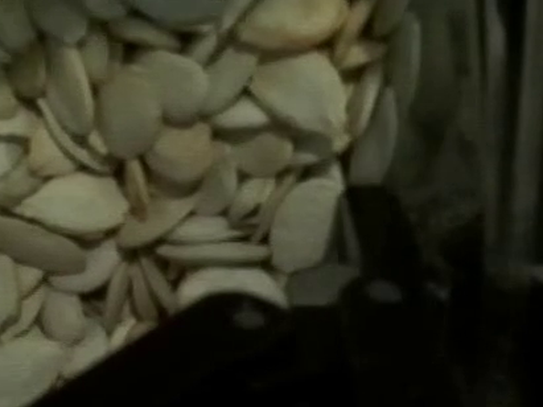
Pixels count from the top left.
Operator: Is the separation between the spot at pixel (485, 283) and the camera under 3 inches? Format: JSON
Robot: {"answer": false}
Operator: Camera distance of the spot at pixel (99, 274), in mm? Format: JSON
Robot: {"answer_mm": 189}
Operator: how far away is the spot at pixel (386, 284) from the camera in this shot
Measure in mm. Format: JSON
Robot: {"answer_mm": 132}
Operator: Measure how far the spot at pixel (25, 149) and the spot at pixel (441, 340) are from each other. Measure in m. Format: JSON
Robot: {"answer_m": 0.101}
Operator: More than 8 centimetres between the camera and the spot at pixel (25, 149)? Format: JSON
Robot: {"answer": true}
